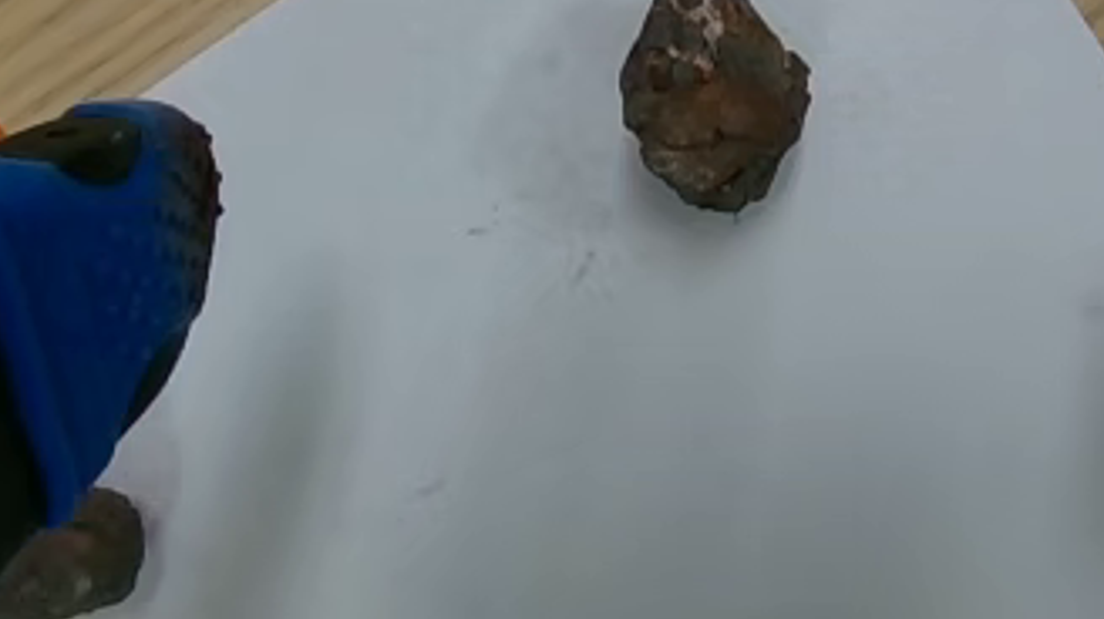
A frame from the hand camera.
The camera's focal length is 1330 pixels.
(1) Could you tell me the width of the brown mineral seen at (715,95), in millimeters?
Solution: Around 21 millimeters across.
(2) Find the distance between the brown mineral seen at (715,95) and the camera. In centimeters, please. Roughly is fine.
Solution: Estimated at 14 centimeters.
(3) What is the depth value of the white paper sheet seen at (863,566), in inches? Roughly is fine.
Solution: It's roughly 7 inches from the lens.
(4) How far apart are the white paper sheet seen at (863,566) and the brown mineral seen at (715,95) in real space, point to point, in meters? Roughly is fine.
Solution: My estimate is 0.07 meters.
